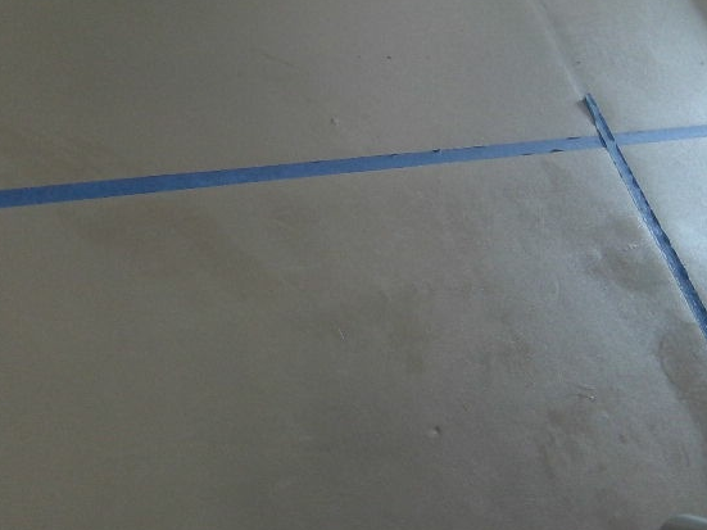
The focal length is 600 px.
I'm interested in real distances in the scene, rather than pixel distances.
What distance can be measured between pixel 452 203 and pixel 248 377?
6.35 inches

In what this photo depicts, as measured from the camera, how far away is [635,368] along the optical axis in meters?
0.337

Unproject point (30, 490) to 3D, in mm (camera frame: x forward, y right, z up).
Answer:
(240, -131, -92)

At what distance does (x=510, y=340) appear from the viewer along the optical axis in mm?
326

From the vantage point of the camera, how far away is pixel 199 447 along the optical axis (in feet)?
0.864

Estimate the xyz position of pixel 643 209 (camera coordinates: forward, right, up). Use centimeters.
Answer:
(39.5, 19.3, 3.7)

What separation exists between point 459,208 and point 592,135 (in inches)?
5.10

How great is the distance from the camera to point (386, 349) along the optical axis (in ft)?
1.003

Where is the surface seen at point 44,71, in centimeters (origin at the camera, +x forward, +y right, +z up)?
(33.1, -16.9, 10.6)

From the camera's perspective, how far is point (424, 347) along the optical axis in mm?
311

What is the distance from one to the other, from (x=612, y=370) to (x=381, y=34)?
26.2cm

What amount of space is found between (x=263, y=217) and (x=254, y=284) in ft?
0.131

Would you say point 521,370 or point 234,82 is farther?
point 234,82

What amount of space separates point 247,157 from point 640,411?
0.855ft

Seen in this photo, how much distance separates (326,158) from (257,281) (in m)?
0.090

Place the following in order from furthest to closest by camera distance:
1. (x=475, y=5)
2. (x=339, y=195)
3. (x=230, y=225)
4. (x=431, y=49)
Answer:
(x=475, y=5), (x=431, y=49), (x=339, y=195), (x=230, y=225)

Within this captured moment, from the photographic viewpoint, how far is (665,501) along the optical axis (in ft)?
0.999

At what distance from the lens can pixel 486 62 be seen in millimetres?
423

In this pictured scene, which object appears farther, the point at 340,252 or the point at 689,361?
the point at 689,361

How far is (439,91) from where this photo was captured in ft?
1.308

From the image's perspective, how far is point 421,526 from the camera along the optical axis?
0.887 feet

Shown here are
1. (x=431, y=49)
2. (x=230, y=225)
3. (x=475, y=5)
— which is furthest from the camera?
(x=475, y=5)

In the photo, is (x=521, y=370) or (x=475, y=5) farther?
(x=475, y=5)
